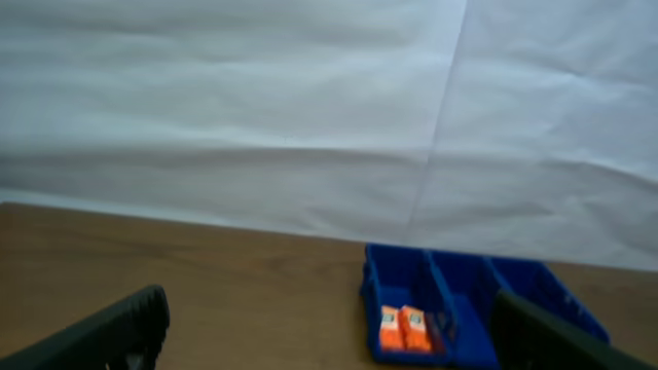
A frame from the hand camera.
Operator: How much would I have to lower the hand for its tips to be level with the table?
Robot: Approximately 30.6 cm.
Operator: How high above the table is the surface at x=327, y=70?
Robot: Approximately 31.3 cm.
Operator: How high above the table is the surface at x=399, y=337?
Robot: Approximately 2.5 cm.
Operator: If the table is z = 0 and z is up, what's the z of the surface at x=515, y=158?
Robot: Approximately 21.3 cm.
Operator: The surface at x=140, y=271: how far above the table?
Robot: Approximately 0.0 cm.
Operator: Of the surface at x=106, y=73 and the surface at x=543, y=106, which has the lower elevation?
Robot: The surface at x=106, y=73.
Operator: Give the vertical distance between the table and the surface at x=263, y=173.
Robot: Approximately 11.9 cm.
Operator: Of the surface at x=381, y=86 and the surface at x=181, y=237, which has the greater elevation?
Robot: The surface at x=381, y=86.
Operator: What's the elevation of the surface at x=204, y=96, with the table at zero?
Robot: Approximately 24.4 cm.
